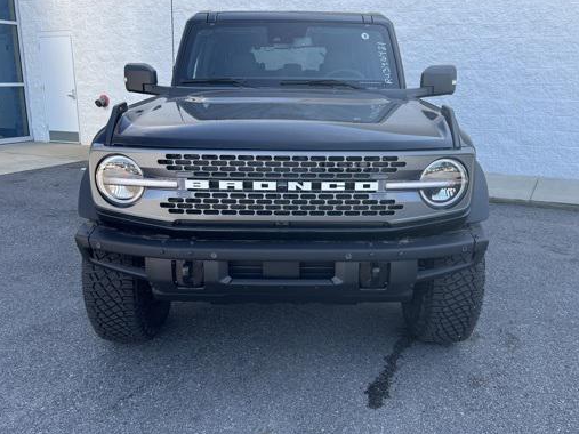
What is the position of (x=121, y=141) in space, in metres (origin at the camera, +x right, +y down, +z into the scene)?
(-0.78, -0.36, 2.56)

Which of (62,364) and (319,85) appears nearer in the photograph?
(62,364)

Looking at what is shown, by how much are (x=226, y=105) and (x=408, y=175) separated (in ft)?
3.54

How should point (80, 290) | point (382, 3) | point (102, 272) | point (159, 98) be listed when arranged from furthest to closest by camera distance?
point (382, 3) > point (80, 290) > point (159, 98) > point (102, 272)

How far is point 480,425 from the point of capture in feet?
8.13

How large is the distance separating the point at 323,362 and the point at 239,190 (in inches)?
46.6

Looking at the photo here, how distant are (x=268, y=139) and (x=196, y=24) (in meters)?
1.96

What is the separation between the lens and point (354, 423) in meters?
2.51

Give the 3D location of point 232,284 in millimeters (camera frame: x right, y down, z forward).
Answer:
(-256, 305, 2468)

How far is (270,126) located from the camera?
251cm

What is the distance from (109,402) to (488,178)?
6864mm

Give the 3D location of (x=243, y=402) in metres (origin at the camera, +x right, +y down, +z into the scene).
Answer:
(-0.22, 0.90, 2.67)

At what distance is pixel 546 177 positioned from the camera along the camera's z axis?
26.9 feet

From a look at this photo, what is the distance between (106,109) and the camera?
11444 millimetres

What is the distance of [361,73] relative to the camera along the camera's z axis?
12.3ft

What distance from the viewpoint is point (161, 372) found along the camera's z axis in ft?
9.62

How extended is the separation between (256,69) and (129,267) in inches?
69.4

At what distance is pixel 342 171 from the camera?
2430 mm

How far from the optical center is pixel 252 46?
383 centimetres

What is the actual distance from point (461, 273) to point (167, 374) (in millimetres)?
1643

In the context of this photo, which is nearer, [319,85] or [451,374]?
[451,374]

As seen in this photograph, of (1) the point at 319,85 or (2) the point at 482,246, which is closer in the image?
(2) the point at 482,246

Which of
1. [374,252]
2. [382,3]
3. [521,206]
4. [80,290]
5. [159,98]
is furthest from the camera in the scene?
[382,3]
